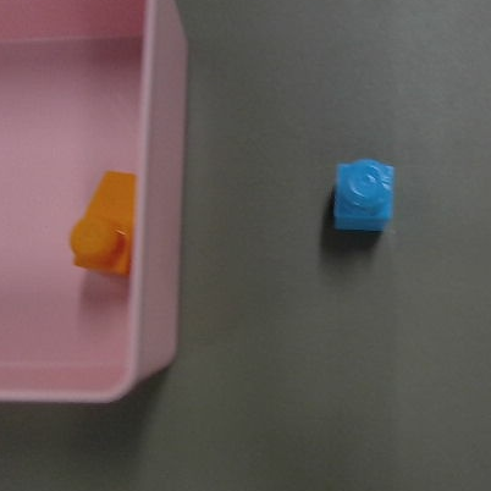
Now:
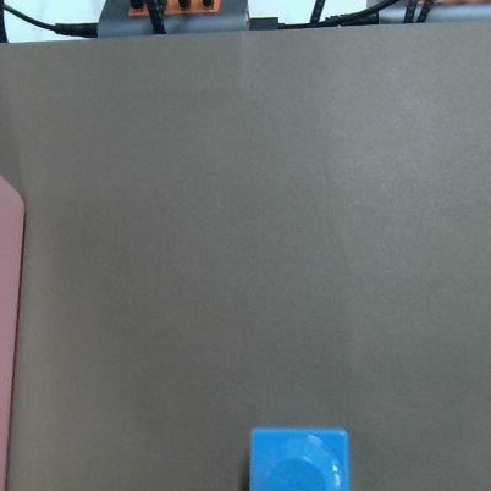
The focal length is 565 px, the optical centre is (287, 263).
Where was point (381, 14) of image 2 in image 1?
out of view
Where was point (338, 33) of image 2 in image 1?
out of view
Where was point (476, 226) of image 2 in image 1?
[445, 38]
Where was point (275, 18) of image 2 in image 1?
out of view
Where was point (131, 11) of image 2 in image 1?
out of view
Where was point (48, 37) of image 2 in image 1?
out of view
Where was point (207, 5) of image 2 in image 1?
out of view
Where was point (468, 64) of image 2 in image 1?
out of view
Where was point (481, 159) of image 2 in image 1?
out of view
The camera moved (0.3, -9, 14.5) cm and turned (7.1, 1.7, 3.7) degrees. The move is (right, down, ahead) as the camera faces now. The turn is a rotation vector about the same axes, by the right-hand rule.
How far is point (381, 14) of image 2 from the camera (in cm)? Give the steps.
Same point in image 1: out of view, so can't triangulate
Estimated depth: about 34.3 cm
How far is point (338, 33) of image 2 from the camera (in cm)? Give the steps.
Same point in image 1: out of view, so can't triangulate
Estimated depth: about 26.4 cm
